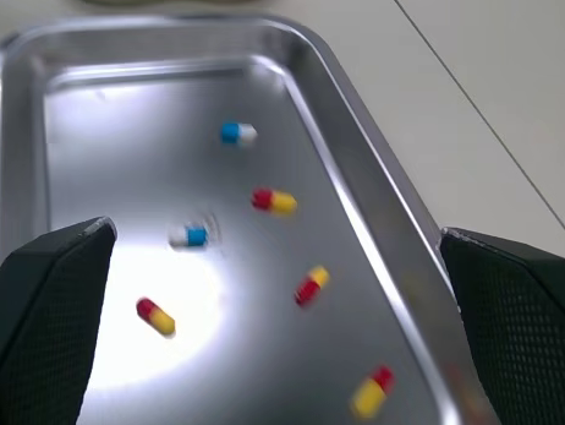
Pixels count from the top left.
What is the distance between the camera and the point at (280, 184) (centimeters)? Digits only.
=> 27.0
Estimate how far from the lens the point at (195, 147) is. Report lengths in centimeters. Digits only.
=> 27.4
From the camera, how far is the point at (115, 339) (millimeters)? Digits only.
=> 201
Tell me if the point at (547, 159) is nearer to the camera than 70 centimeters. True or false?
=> true
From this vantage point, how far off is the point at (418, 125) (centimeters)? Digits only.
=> 32.6
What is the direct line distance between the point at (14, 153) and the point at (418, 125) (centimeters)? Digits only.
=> 24.7
